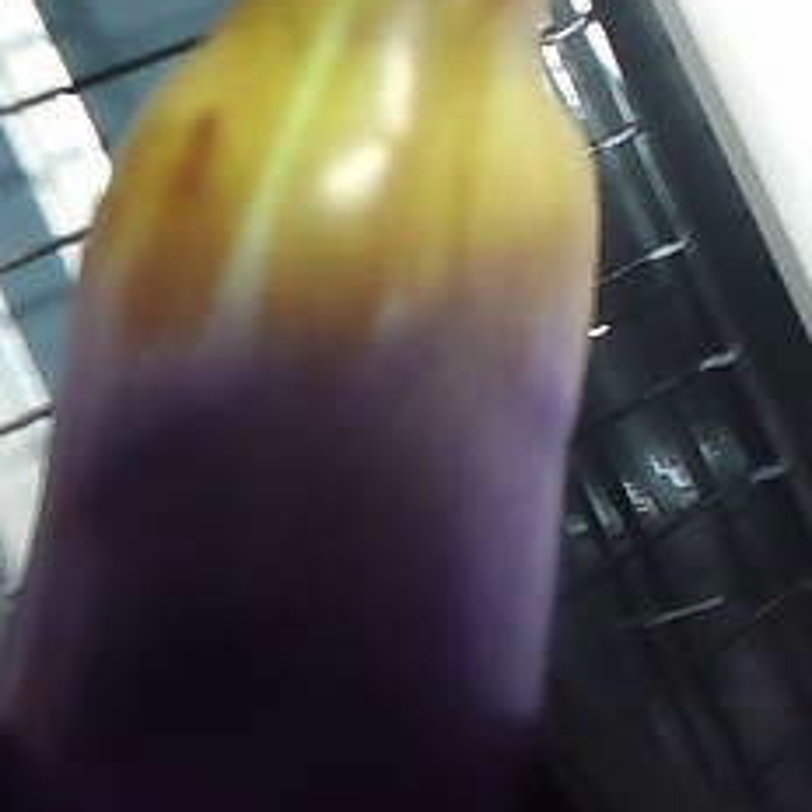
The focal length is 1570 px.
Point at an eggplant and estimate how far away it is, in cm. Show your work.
Position in the image: (260, 729)
Edges: (55, 439), (556, 495)
Size in pixels = sqrt((556 - 55)^2 + (495 - 439)^2) = 504 px
Real size ≈ 3.3 cm
Depth = focal length * real size / size in pixels = 1570 * 3.3 / 504 = 10.3 cm
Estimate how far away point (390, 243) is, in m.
0.10
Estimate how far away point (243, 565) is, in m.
0.10
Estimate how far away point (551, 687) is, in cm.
11.5
